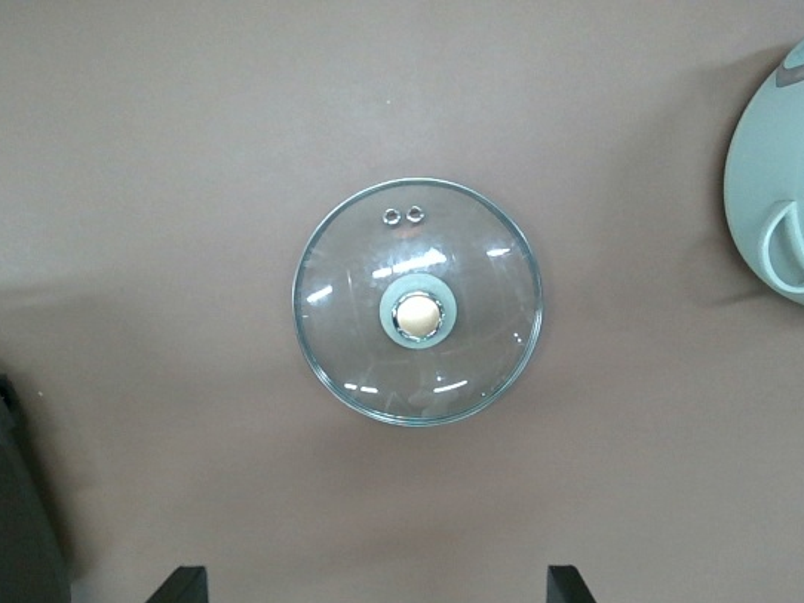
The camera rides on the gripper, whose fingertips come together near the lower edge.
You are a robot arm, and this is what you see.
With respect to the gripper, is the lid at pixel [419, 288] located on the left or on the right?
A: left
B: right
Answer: B
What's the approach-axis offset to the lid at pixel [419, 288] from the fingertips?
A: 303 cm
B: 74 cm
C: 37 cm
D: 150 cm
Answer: C
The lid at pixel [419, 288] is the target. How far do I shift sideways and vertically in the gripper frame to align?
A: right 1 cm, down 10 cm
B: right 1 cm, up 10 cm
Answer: B
